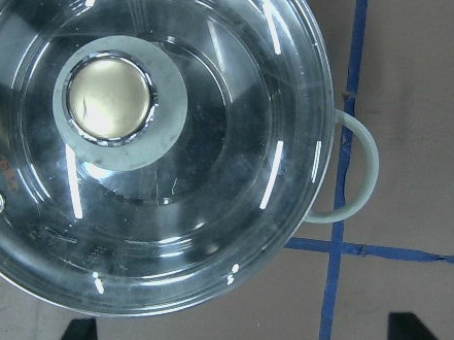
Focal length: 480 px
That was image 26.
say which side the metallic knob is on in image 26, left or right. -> left
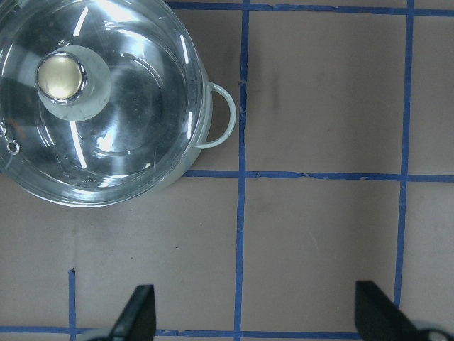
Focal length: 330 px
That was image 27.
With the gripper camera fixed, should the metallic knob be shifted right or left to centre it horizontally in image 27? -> right
